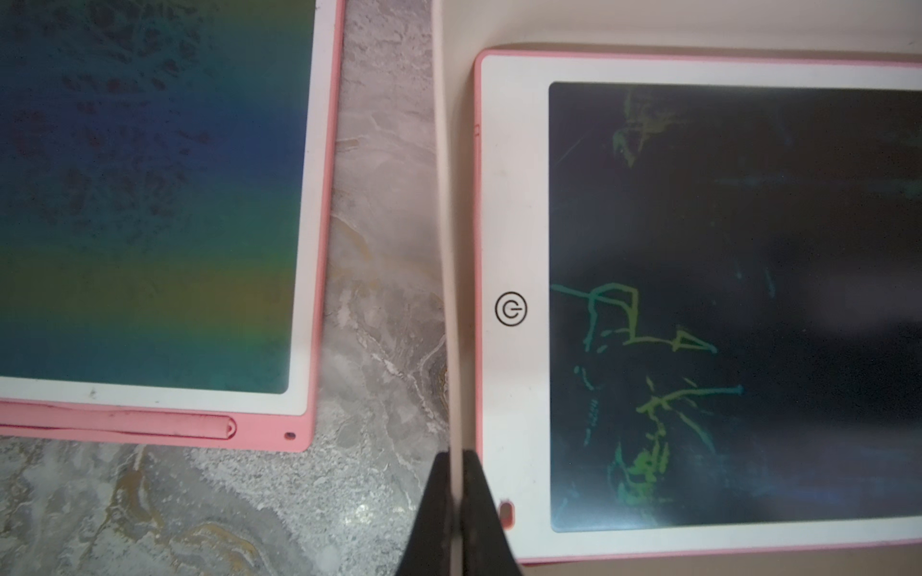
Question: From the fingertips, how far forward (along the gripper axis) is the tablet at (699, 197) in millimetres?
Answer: 70

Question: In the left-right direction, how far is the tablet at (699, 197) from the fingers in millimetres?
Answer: right 99

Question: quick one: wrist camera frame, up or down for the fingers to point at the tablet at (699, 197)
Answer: up

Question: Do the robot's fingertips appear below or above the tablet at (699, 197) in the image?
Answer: below

